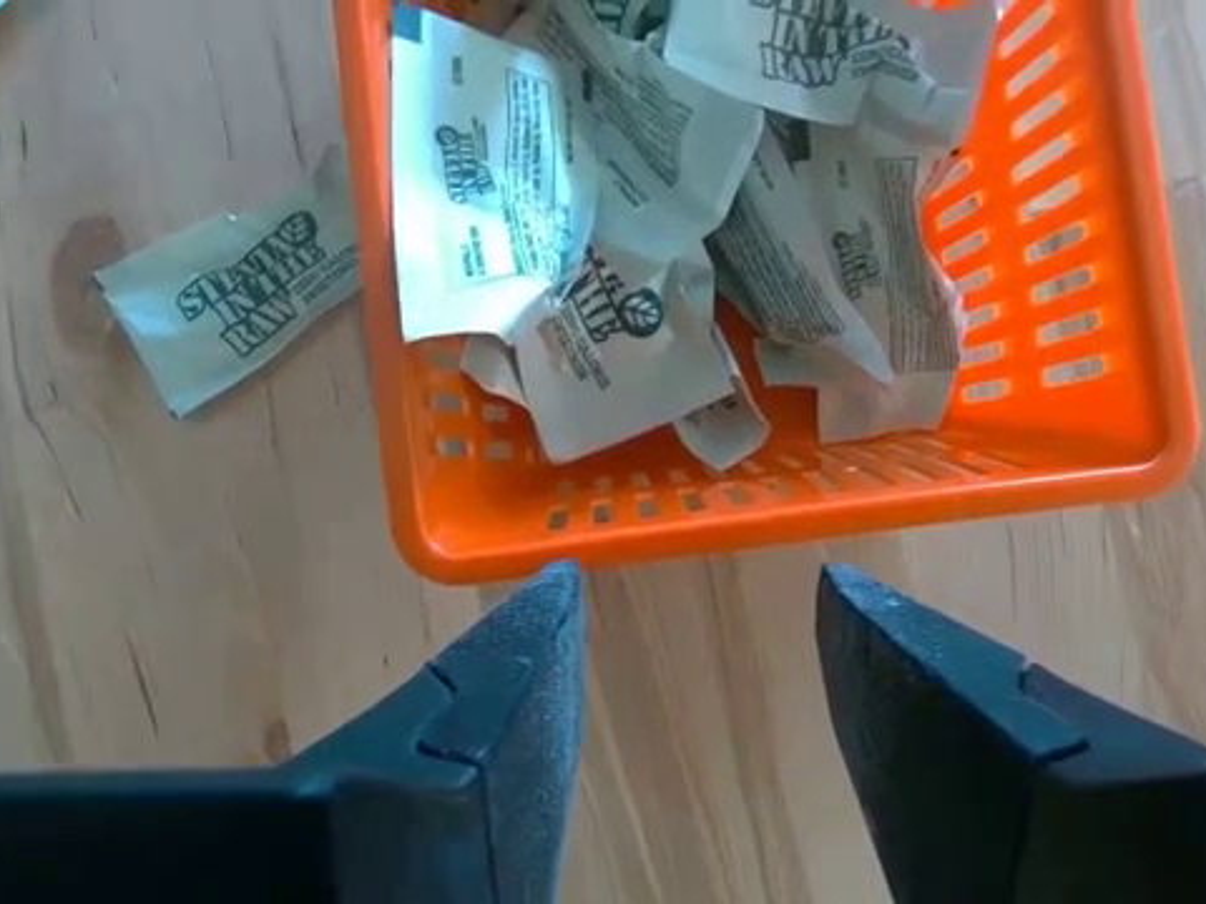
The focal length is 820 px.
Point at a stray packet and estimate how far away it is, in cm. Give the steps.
Location: (222, 292)
Edges: (218, 216), (287, 344)
Size in pixels = sqrt((287 - 218)^2 + (344 - 216)^2) = 145 px
True size ≈ 3.0 cm
Distance from the camera = focal length * true size / size in pixels = 820 * 3.0 / 145 = 17.0 cm
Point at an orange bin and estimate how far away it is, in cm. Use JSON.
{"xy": [1069, 430], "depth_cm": 13.2}
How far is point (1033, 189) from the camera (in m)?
0.14
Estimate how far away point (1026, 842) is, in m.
0.06
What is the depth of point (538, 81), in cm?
13.3
